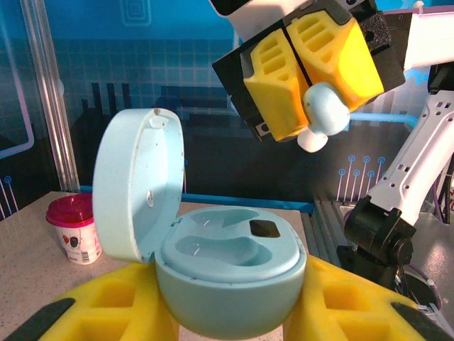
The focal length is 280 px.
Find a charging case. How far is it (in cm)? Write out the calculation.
Pixel: (230, 262)
Edges: (100, 145), (283, 320)
Span in pixels = √((283 - 100)² + (320 - 145)²) = 253 px
Physical span ≈ 6.8 cm
Distance = focal length · physical span / span in pixels = 280 · 6.8 / 253 = 7.5 cm
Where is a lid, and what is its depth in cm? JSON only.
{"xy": [72, 211], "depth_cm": 47.1}
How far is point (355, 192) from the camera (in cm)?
73.4
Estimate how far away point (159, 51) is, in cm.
68.4
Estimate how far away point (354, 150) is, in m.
0.698
